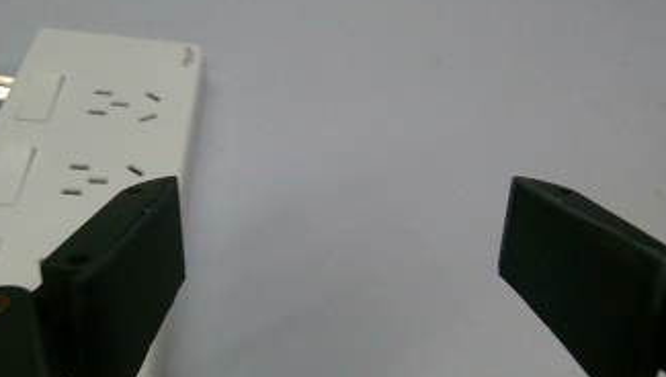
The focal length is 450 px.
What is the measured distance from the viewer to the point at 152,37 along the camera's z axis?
0.271 meters

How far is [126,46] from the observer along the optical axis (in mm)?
230

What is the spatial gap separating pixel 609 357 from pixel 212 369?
0.144 metres

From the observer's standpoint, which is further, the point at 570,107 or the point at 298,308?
the point at 570,107

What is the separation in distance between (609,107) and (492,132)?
0.100 metres

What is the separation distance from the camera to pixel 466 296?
0.215 meters

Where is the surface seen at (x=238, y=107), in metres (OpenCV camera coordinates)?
(-0.054, -0.046, 0.253)

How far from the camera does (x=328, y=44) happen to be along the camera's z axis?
29.6cm

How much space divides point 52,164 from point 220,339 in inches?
4.07

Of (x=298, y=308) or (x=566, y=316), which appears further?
(x=298, y=308)

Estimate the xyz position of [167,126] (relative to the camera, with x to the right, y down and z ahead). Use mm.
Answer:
(-78, -29, 207)

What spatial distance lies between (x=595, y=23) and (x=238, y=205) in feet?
1.094

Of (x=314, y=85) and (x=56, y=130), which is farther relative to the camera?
(x=314, y=85)

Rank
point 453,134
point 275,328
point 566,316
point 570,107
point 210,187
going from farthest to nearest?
point 570,107
point 453,134
point 210,187
point 275,328
point 566,316

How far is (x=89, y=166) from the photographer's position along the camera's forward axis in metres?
0.188

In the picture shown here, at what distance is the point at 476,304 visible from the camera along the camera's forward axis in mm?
213

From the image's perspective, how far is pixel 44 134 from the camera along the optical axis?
0.192 meters

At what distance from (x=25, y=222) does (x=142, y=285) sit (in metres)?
0.123

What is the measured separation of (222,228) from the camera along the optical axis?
0.210 m

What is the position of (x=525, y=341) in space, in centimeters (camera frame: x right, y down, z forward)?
(8.9, 7.1, 20.8)

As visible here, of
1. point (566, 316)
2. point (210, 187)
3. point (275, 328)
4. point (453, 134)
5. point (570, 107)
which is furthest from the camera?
point (570, 107)

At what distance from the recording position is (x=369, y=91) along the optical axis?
27.9cm

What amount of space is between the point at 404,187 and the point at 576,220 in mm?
159
